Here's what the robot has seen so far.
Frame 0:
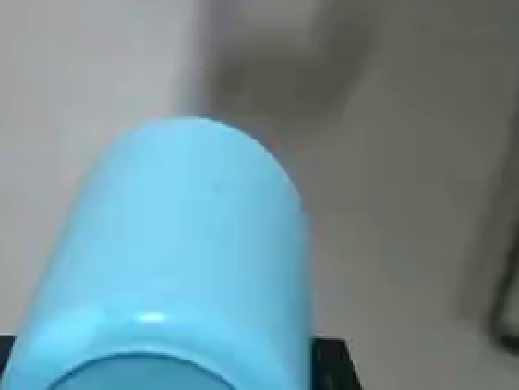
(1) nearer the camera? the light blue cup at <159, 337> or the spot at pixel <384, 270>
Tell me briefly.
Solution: The light blue cup at <159, 337> is in front.
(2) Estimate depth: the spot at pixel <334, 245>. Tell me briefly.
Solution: Estimated at 33.6 cm.
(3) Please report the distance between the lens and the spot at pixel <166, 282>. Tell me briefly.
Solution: 12.6 cm, roughly.
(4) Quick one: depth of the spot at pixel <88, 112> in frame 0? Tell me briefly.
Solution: The depth is 32.0 cm.
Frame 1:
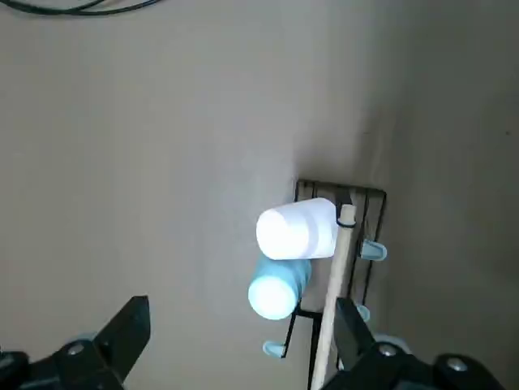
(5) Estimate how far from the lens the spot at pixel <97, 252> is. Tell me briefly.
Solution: 58.3 cm.
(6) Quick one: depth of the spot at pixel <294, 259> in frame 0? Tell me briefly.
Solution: I'd say 15.6 cm.
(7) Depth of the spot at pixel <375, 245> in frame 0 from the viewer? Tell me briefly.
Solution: Approximately 33.6 cm.
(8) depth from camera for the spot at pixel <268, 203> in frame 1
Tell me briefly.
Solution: Somewhere near 50.2 cm.
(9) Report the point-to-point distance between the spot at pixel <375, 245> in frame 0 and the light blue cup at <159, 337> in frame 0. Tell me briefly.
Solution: Best guess: 22.9 cm.
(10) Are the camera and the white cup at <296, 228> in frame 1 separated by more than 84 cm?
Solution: no
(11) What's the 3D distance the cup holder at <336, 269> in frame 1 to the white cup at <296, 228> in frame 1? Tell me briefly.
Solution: Straight line: 6.0 cm.
